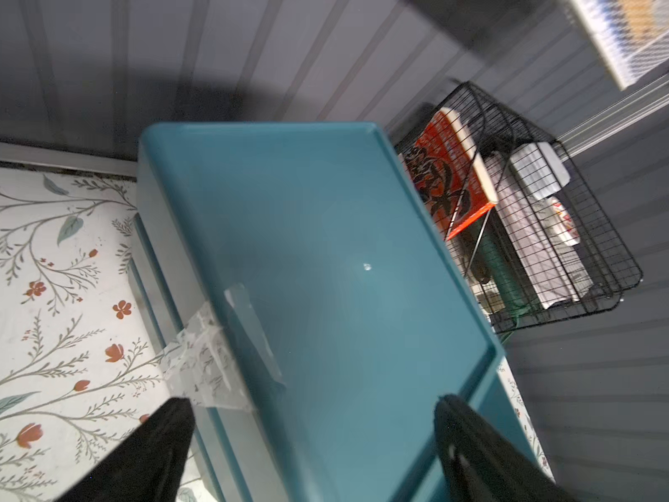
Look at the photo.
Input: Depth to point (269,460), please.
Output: Measured from the camera, point (269,460) is 0.111 metres away.
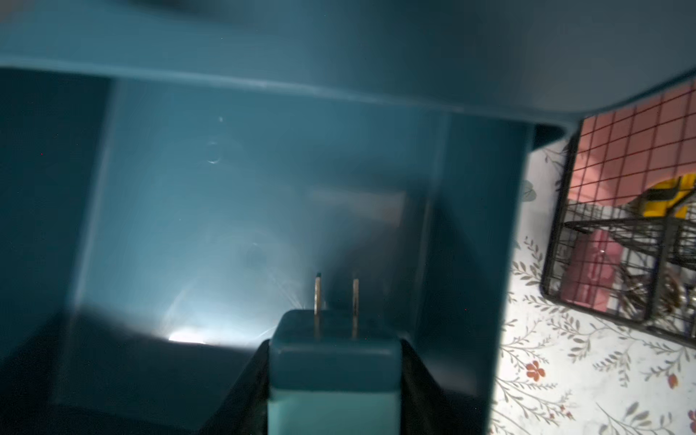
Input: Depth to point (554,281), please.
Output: Measured from the camera, point (554,281) is 0.197 metres away.
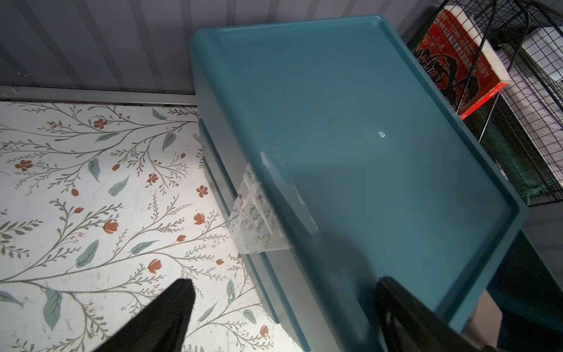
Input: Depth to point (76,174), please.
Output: Measured from the camera, point (76,174) is 0.262 metres away.
